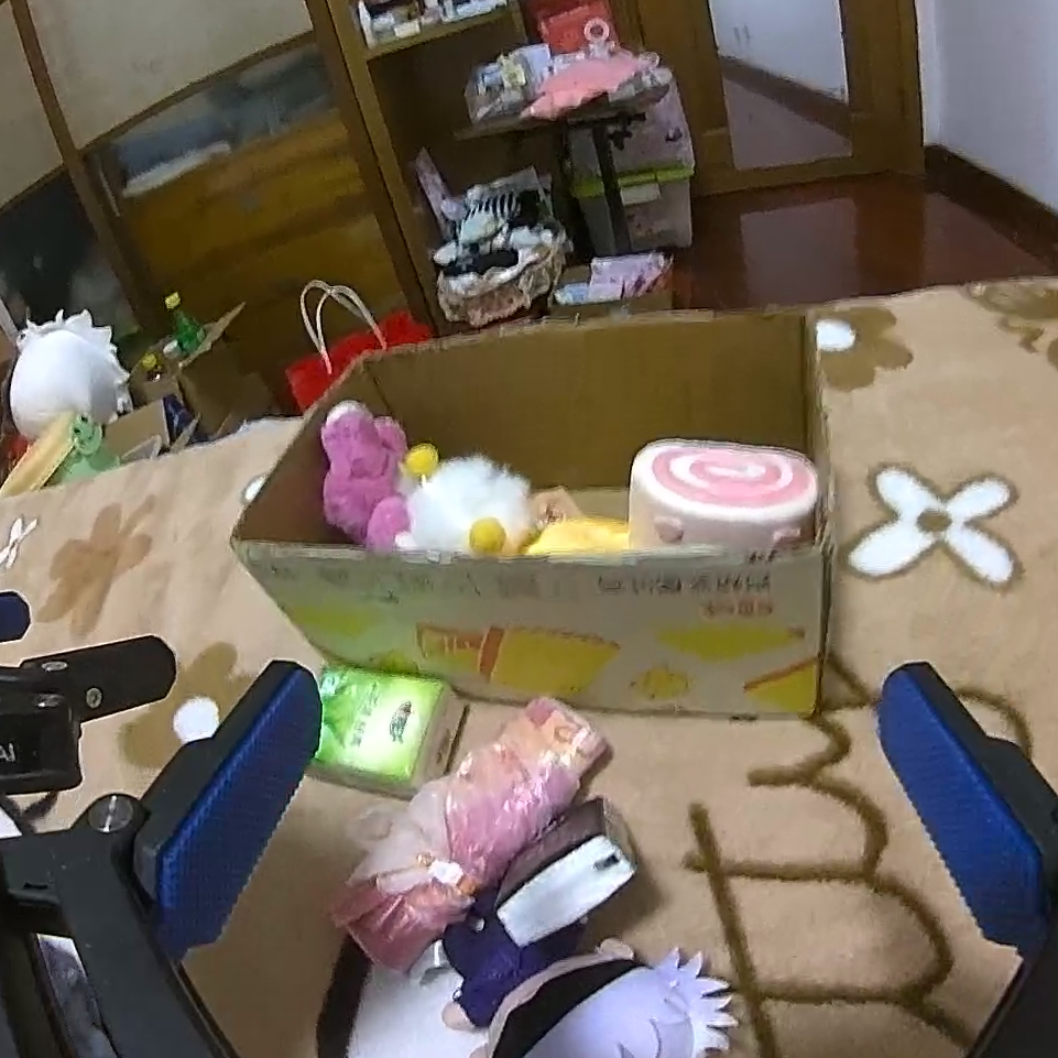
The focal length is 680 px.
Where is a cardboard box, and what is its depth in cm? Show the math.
Location: (563, 402)
Endpoints: (532, 326), (532, 697)
Size in pixels = 697 - 326 = 371 px
True size ≈ 17.6 cm
Distance = focal length × true size / size in pixels = 680 × 17.6 / 371 = 32.3 cm
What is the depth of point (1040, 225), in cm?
143.0
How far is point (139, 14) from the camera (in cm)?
89.6
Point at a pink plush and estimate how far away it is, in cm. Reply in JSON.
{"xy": [361, 446], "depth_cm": 31.2}
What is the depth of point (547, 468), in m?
0.387
